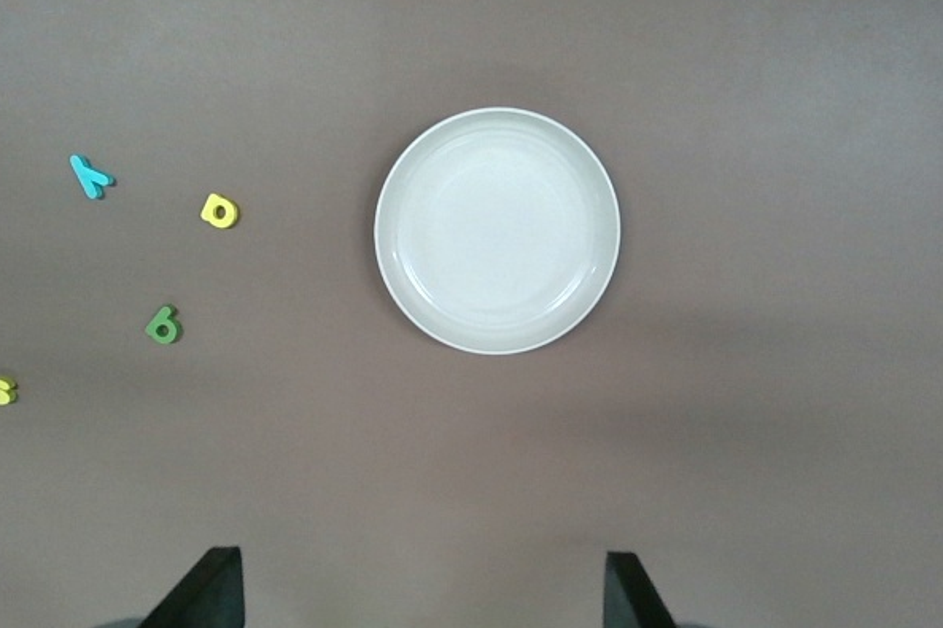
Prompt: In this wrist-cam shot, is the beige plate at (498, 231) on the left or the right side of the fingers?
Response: Right

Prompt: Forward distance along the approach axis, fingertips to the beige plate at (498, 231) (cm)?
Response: About 36.6 centimeters

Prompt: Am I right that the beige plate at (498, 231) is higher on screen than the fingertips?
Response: Yes

